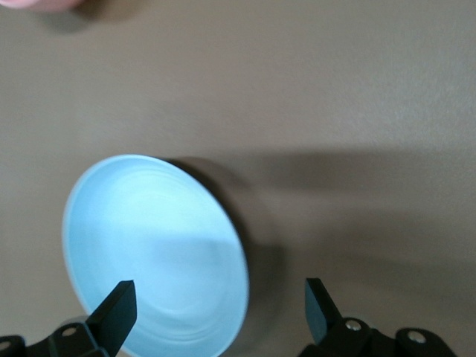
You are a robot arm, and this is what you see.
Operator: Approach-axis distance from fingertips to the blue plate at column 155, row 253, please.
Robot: 0.112 meters
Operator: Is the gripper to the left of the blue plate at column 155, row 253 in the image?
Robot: No
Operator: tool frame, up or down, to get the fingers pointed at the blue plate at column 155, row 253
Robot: Down
